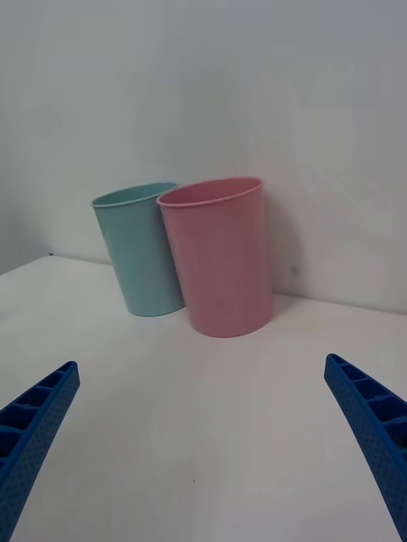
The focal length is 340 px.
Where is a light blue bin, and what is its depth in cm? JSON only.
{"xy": [133, 230], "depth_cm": 55.7}
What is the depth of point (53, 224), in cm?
105.7
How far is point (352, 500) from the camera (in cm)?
28.4
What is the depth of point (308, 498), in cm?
29.2
